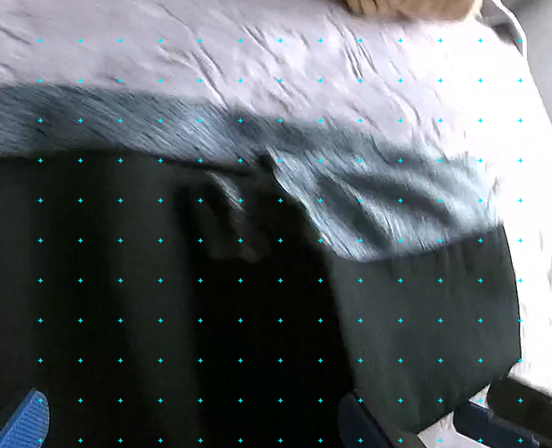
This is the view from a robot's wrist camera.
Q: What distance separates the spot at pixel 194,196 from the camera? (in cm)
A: Close to 16.8 centimetres.
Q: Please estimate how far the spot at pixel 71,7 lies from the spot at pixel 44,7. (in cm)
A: Best guess: 1.6 centimetres.
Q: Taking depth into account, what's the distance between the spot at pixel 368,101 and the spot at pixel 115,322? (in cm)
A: 23.1 centimetres or so.
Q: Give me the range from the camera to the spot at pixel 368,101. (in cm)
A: Somewhere near 27.3 centimetres.
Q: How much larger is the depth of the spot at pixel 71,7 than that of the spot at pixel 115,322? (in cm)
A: Estimated 4.9 centimetres.
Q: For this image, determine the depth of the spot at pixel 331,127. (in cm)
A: Maybe 24.0 centimetres.
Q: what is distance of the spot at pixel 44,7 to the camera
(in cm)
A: Estimated at 17.1 centimetres.
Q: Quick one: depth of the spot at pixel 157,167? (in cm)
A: The camera is 16.4 centimetres from the spot at pixel 157,167.
